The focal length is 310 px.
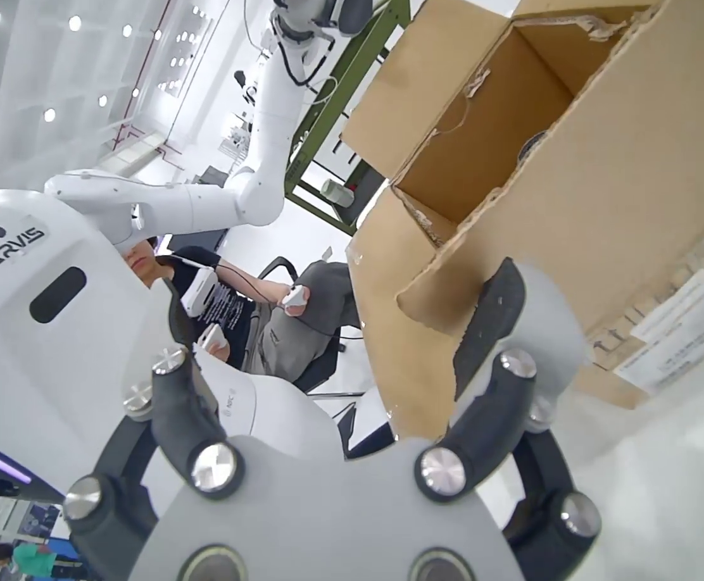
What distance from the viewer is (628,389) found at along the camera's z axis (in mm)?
220

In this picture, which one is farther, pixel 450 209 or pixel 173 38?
pixel 173 38

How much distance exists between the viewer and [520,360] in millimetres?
75

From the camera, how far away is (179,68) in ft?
16.286

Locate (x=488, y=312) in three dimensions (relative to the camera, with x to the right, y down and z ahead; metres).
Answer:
(0.040, 0.007, 0.092)

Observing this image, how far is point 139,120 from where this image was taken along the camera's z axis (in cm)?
528.7

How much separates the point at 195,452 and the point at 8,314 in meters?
0.277

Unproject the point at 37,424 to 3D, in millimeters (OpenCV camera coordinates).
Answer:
(-257, 112, 225)

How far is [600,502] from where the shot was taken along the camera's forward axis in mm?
254

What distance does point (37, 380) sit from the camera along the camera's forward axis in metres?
0.224

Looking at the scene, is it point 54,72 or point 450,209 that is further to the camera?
point 54,72

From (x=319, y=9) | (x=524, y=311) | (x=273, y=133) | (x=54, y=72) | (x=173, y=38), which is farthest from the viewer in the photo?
(x=173, y=38)

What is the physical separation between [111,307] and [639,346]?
44.5 cm

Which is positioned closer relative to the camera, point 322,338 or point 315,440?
point 315,440

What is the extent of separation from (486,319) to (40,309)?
33.8cm

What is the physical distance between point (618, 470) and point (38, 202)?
60.4 centimetres

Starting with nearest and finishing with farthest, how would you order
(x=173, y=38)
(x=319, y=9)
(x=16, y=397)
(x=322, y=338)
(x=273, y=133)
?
(x=16, y=397)
(x=319, y=9)
(x=273, y=133)
(x=322, y=338)
(x=173, y=38)

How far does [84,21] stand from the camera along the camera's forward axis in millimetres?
3341

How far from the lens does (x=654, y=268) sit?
14.4 cm

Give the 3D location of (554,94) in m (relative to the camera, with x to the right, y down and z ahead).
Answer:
(0.269, -0.258, 0.369)

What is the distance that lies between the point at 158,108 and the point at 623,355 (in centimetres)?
734.0

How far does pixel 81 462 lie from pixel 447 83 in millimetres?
560

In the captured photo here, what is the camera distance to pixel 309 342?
918 millimetres
